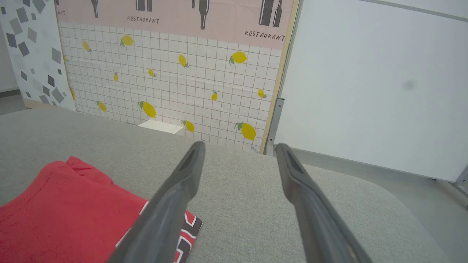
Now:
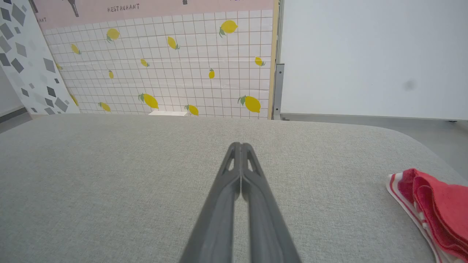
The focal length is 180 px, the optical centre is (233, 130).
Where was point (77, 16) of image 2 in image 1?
[96, 17]
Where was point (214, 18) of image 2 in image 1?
[227, 46]
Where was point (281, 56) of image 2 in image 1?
[283, 92]
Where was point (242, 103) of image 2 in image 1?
[239, 128]
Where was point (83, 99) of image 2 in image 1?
[82, 94]
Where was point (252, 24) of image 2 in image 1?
[261, 59]
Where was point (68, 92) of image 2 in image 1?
[68, 84]
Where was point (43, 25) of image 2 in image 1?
[60, 17]
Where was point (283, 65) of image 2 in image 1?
[283, 100]
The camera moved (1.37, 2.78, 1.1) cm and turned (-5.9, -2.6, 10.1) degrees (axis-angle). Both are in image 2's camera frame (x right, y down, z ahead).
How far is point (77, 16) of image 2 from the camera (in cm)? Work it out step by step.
In image 1: (96, 17)
Lens distortion: too large to triangulate
Depth by eye: about 86.0 cm
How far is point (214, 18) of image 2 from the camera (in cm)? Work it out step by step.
In image 1: (227, 46)
Lens distortion: small
Corrected for the turn = (227, 46) rotated by (5.9, 2.6, -10.1) degrees = (218, 24)
Parallax in y = 24 - 18 = 6 px, too small to triangulate
Depth by eye: about 77.7 cm
